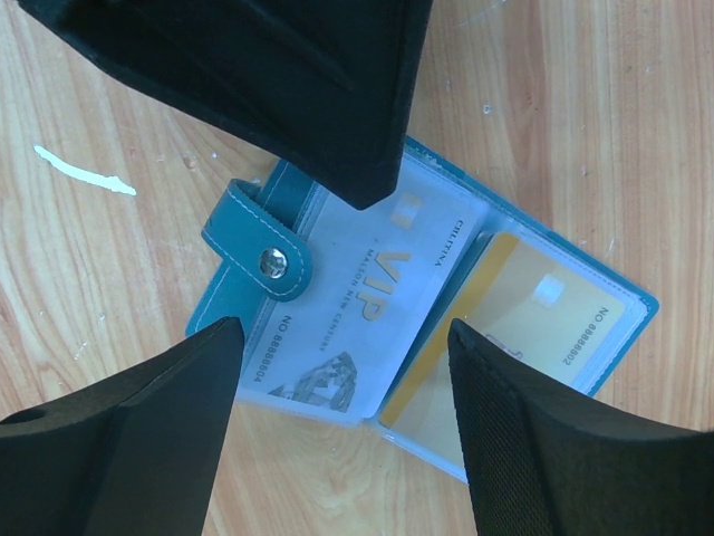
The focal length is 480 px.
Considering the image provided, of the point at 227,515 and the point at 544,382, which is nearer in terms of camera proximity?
the point at 544,382

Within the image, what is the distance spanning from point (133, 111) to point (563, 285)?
159mm

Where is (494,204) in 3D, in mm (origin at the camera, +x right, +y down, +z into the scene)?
(50, -23, 173)

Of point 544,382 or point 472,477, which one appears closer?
point 544,382

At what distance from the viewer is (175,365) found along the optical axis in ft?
0.336

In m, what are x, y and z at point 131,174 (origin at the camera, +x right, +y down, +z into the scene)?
(-0.077, -0.032, 0.163)

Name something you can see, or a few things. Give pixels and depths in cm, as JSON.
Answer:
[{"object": "white VIP card", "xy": [370, 295], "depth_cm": 16.7}, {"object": "card holder", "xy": [227, 299], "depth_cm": 16.1}, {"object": "snap strap", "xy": [263, 251], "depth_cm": 14.6}, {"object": "white scrap", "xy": [86, 178], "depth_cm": 16.2}, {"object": "yellow card", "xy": [543, 318], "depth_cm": 17.2}]

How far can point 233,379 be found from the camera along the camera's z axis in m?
0.140

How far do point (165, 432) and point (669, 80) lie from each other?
0.199 meters

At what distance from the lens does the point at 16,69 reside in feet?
0.495

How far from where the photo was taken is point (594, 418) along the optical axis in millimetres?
73

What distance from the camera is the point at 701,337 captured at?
0.675 feet

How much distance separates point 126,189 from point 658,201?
19.9 cm

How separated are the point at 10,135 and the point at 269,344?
10.9 centimetres

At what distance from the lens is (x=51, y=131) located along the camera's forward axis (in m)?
0.157

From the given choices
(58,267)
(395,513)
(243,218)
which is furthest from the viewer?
(395,513)

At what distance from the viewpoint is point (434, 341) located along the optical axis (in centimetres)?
17.4

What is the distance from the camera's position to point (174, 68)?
83 millimetres
